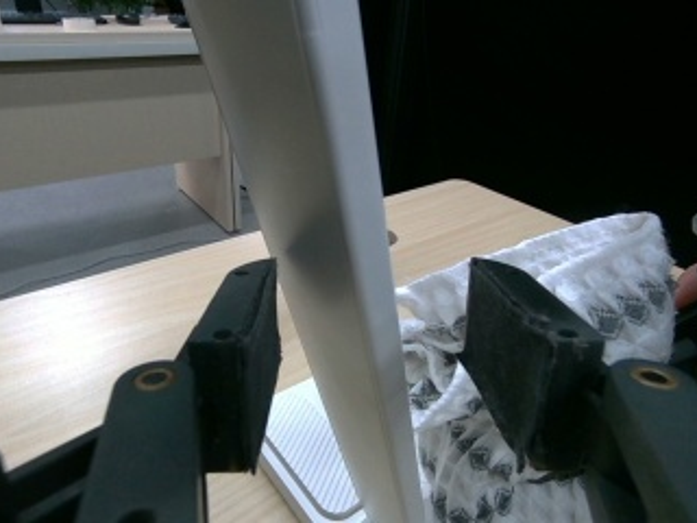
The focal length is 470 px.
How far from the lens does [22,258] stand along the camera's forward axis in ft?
5.404

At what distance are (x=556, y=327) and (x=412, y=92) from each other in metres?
1.462

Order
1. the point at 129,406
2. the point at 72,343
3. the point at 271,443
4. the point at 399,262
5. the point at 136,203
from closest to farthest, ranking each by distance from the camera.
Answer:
1. the point at 129,406
2. the point at 271,443
3. the point at 72,343
4. the point at 399,262
5. the point at 136,203

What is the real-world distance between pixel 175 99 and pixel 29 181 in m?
0.507

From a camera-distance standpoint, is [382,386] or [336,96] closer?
[336,96]

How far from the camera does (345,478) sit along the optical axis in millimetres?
264

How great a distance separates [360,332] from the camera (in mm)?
95

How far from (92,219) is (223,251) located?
5.629ft

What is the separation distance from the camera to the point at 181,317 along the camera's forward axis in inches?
16.08

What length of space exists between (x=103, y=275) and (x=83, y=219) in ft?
5.661

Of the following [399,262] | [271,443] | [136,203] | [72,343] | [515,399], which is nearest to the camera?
[515,399]

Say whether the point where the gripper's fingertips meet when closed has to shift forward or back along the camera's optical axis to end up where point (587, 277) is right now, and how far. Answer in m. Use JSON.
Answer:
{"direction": "forward", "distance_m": 0.049}

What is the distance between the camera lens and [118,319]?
1.314 ft

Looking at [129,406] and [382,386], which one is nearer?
[129,406]

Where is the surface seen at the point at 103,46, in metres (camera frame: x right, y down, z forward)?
(-0.684, -0.599, 1.293)

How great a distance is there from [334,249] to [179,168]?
2.195 m

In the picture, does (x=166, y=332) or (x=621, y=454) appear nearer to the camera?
(x=621, y=454)

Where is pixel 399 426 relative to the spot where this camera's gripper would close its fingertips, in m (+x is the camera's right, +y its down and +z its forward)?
(0.008, 0.038, 0.018)

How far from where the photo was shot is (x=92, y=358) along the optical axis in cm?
35.7

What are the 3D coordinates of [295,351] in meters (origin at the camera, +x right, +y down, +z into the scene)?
(-0.043, 0.073, 0.382)

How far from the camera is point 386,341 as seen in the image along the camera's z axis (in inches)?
3.78

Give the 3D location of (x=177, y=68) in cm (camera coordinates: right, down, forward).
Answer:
(-54.0, -60.8, 147.1)

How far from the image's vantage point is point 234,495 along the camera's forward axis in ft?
0.891

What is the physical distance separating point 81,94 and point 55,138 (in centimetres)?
15.1

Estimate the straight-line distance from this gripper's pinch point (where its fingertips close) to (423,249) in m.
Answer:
0.441

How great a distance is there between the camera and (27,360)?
1.151ft

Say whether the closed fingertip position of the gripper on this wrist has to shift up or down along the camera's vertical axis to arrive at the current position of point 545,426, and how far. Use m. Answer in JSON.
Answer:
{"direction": "down", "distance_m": 0.018}
